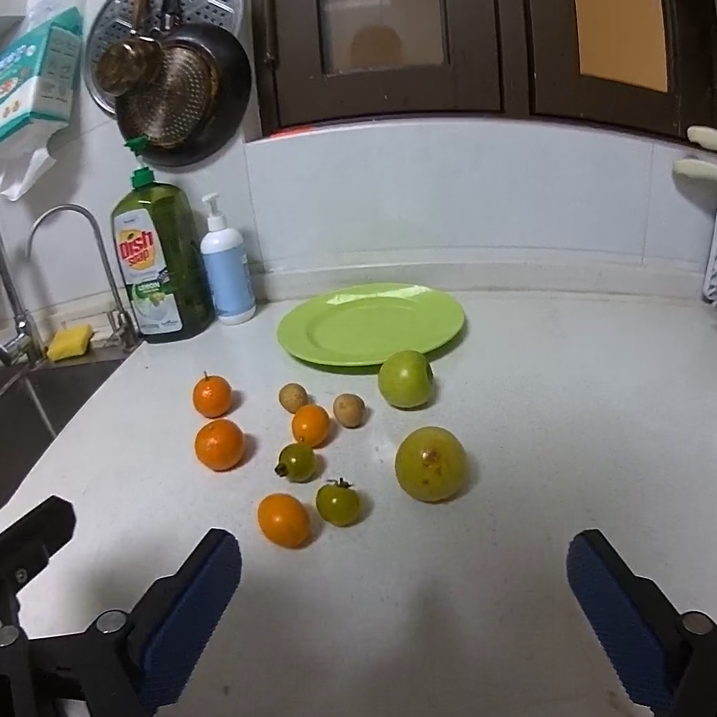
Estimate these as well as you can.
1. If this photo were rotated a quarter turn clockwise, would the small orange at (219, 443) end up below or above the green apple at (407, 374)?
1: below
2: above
2
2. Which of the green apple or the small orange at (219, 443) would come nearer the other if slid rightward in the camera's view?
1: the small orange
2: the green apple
1
